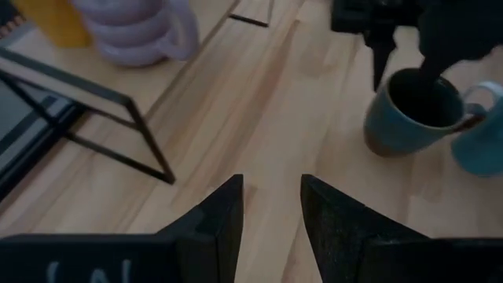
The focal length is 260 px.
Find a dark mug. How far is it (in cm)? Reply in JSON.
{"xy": [427, 107], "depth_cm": 36.1}
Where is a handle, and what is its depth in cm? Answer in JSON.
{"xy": [178, 51], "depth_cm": 25.3}
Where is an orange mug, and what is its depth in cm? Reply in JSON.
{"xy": [53, 14], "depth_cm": 25.2}
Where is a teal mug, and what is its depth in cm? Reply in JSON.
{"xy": [477, 145], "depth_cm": 36.2}
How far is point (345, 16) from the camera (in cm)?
23.2
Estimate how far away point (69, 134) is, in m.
0.40
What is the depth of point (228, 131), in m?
0.41
